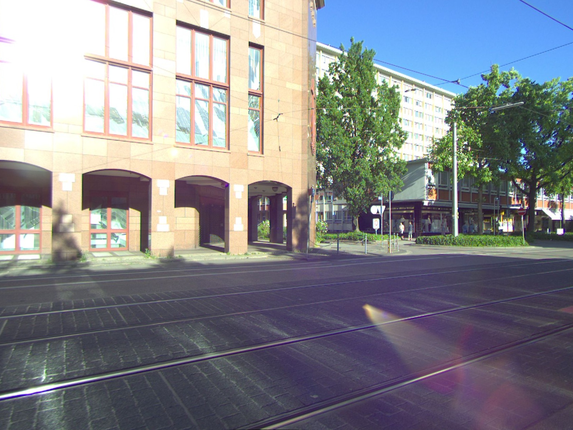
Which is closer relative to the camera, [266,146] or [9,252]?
[9,252]

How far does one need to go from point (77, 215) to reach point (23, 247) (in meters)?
3.56

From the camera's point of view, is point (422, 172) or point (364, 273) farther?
point (422, 172)

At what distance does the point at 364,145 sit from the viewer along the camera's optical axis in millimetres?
36219

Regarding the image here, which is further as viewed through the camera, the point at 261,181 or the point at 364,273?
the point at 261,181

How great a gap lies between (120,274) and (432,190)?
35360 millimetres

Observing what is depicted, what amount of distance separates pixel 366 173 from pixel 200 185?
21521mm

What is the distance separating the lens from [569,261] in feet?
43.1

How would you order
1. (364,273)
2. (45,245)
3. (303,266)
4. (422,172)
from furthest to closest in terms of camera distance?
(422,172)
(45,245)
(303,266)
(364,273)

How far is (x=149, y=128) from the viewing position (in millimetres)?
15240

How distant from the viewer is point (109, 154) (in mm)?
14188

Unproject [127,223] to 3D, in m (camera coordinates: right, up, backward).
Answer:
(-8.01, -0.39, -17.31)

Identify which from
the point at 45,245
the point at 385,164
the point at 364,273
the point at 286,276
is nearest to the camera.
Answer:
the point at 286,276

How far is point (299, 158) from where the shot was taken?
19494 mm

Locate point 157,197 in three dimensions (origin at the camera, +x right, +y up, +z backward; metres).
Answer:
(-5.69, 0.73, -15.19)

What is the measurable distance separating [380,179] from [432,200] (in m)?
6.58

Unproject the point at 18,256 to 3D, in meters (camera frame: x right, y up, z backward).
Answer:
(-9.70, -1.45, -12.22)

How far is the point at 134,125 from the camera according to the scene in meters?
15.0

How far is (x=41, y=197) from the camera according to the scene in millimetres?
15282

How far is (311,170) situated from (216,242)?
20.5m

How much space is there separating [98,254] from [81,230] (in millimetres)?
3378

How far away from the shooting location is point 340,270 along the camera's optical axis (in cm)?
997

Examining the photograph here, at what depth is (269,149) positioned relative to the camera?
1840cm
